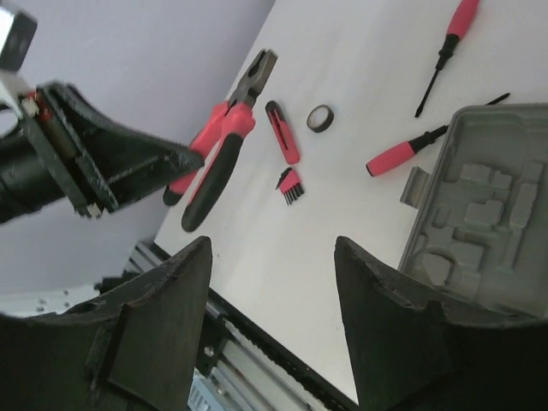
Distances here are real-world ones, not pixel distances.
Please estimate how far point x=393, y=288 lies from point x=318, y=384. Approx. 326 mm
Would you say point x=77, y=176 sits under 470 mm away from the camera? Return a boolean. True
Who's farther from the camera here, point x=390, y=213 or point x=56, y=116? Point x=390, y=213
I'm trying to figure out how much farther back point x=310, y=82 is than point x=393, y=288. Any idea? Approx. 488 mm
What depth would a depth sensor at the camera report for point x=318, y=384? Approx. 364 mm
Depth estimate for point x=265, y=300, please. Approx. 456 mm
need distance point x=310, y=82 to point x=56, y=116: Approx. 433 mm
